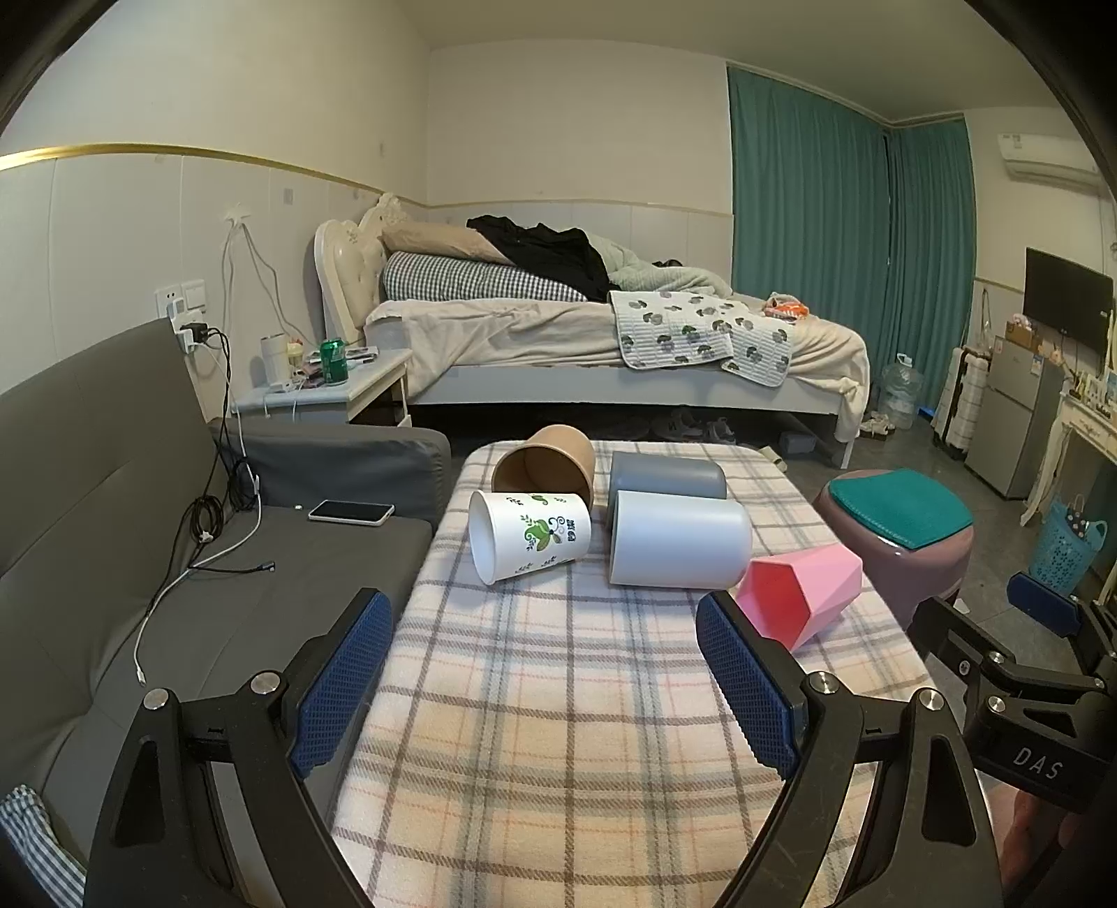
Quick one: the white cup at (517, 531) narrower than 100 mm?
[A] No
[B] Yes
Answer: B
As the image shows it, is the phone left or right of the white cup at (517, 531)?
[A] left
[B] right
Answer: A
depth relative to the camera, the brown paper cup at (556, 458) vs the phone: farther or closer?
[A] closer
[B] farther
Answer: A
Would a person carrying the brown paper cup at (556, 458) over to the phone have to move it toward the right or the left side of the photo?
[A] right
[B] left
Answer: B
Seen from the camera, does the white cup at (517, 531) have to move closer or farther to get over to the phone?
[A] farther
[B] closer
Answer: A
